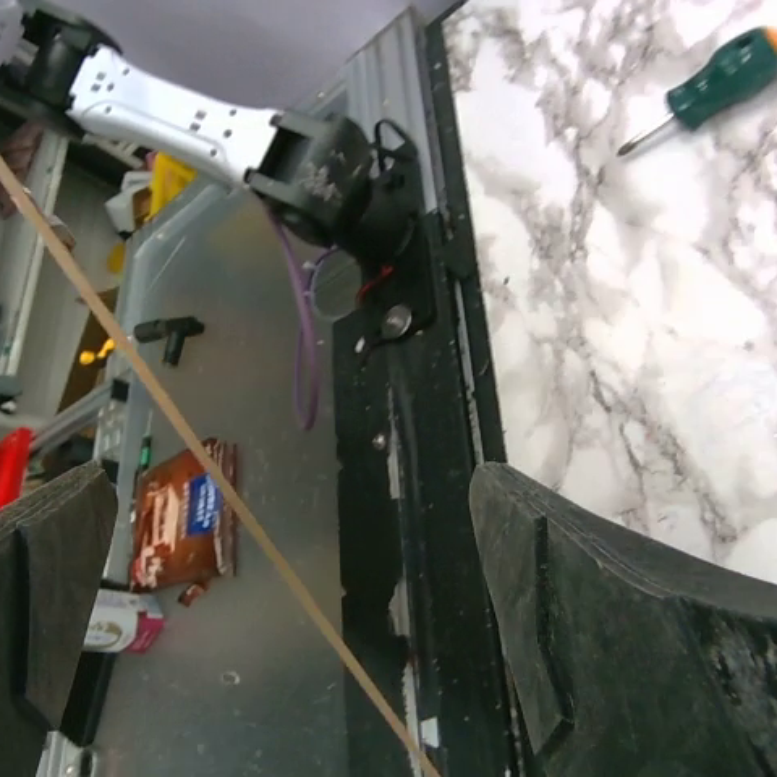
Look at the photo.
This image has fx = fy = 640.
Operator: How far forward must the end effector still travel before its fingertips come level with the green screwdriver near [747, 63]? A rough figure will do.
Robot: 29 cm forward.
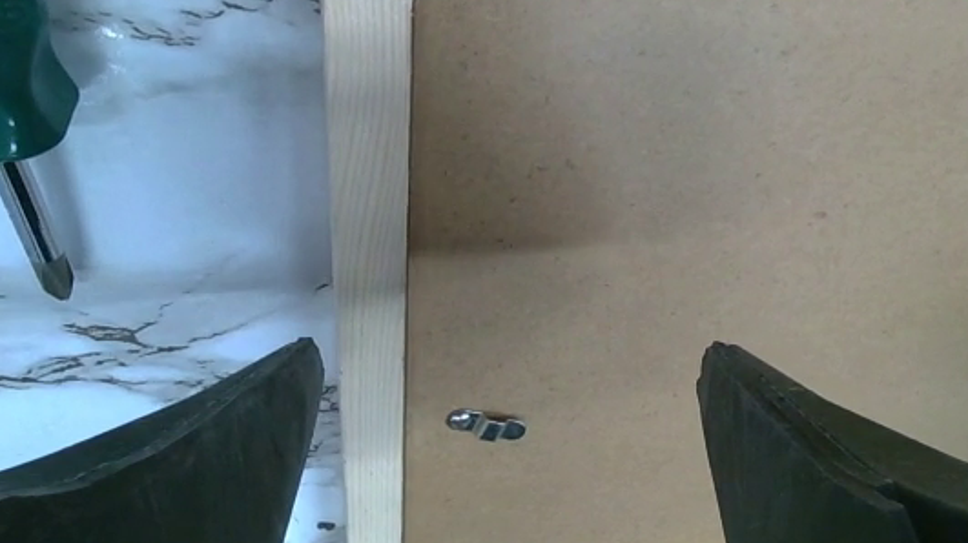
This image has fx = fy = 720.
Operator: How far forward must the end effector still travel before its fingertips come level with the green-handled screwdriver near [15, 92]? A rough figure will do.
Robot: 1 cm forward.
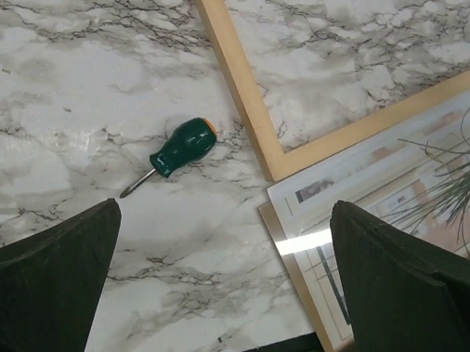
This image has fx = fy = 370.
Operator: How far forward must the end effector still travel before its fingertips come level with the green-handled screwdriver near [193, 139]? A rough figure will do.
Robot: 13 cm forward.
